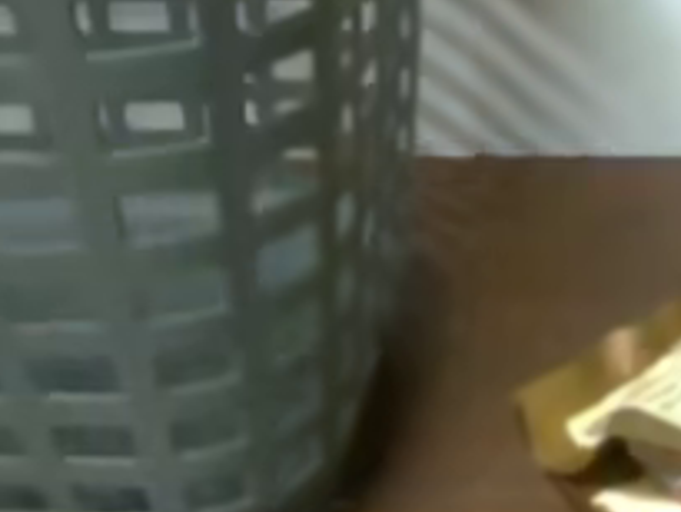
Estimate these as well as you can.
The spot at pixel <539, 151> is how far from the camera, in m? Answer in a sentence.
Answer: Relative to the camera, the spot at pixel <539, 151> sits at a depth of 0.627 m.
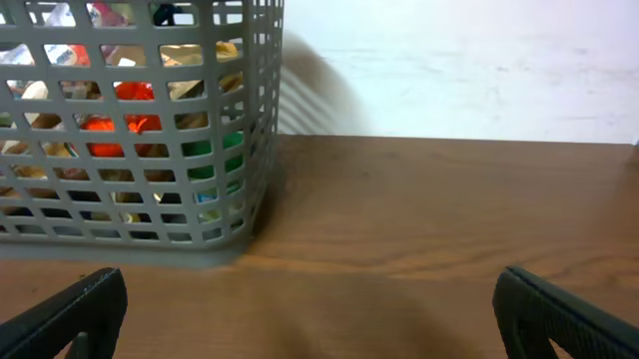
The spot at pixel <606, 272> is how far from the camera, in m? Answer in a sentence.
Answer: Relative to the camera, the spot at pixel <606, 272> sits at a depth of 0.326 m.
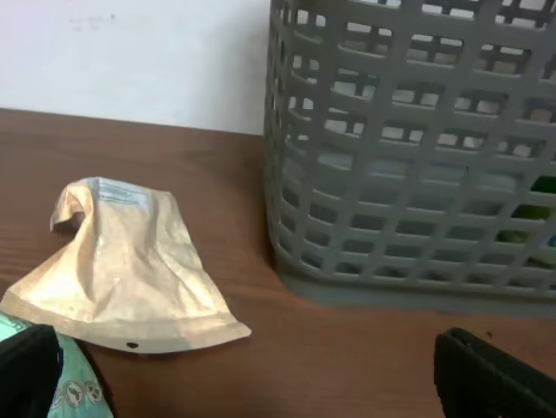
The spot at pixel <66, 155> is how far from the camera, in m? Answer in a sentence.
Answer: Relative to the camera, the spot at pixel <66, 155> sits at a depth of 0.482 m.
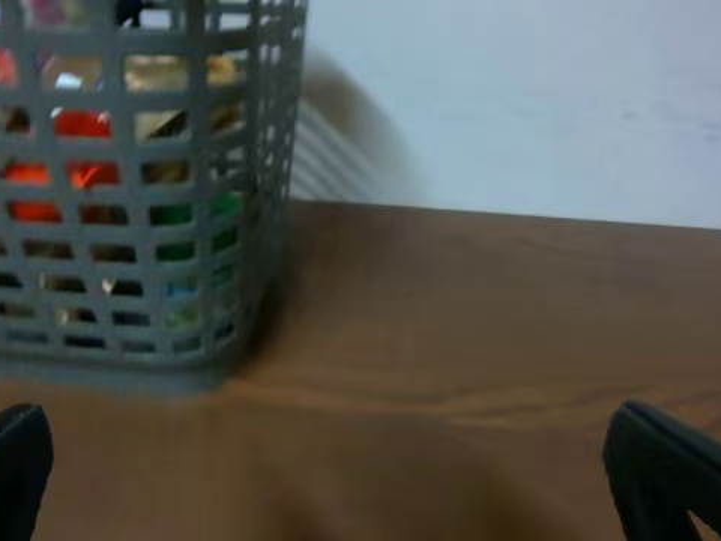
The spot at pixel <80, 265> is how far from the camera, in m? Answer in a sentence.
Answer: Relative to the camera, the spot at pixel <80, 265> sits at a depth of 0.253 m.
